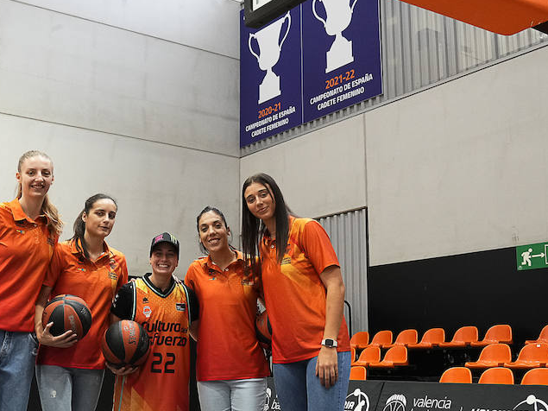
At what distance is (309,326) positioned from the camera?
313cm

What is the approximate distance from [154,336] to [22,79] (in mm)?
9279

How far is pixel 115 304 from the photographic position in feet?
10.6

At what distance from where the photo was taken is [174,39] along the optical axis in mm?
13286

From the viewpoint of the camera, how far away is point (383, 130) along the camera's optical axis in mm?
11253

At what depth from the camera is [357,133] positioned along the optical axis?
11.6 meters

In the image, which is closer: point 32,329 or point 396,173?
point 32,329

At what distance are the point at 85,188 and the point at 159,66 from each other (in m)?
2.72

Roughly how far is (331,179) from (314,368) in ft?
29.5

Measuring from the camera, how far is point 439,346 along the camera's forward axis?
31.1 ft

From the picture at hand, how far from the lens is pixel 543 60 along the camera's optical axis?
9496mm

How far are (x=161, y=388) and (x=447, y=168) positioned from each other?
778cm

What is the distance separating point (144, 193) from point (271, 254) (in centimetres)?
947

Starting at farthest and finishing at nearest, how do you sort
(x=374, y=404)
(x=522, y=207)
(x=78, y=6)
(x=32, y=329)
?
(x=78, y=6), (x=522, y=207), (x=374, y=404), (x=32, y=329)

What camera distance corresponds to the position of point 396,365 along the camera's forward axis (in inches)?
360

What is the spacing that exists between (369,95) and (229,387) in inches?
345

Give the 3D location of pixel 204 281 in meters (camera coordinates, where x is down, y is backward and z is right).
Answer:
(0.35, -3.40, -0.32)

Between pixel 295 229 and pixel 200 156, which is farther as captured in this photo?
pixel 200 156

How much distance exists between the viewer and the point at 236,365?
3227 mm

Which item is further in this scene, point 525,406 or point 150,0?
point 150,0

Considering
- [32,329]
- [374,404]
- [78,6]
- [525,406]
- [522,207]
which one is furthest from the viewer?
[78,6]

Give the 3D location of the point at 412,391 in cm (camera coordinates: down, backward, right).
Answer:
(157, -646, 116)

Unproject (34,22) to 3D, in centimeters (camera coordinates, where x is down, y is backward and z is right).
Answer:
(-293, -1173, -385)
